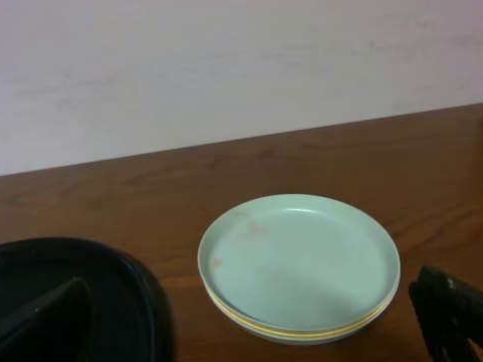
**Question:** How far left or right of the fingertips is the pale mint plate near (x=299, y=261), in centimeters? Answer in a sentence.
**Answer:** The horizontal offset in the image from the tool tip to the pale mint plate near (x=299, y=261) is 5.5 cm right.

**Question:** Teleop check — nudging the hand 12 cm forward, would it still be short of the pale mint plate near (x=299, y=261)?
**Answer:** yes

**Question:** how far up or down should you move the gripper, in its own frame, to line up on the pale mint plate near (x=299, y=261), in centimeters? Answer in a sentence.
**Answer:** The gripper's vertical error to the pale mint plate near (x=299, y=261), expressed in its own frame, is 14.3 cm down.

